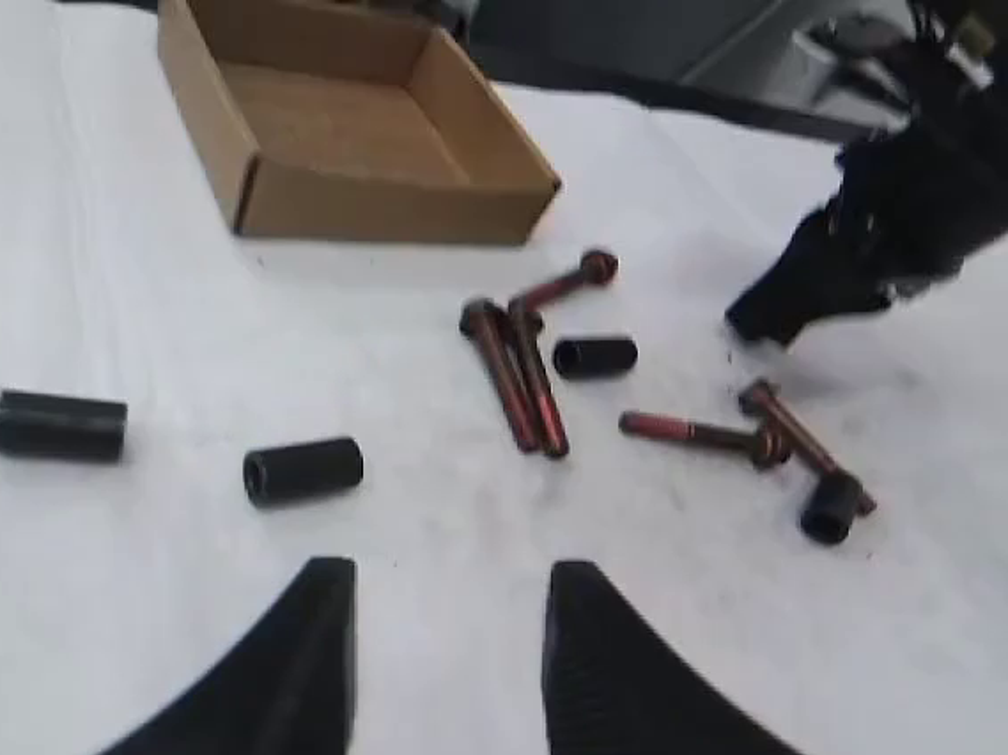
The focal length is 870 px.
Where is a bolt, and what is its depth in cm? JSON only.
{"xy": [482, 319], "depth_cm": 35.6}
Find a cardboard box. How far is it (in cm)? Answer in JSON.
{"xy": [344, 123], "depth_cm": 45.5}
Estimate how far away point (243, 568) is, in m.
0.250
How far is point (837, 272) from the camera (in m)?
0.377
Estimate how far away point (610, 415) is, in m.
0.363
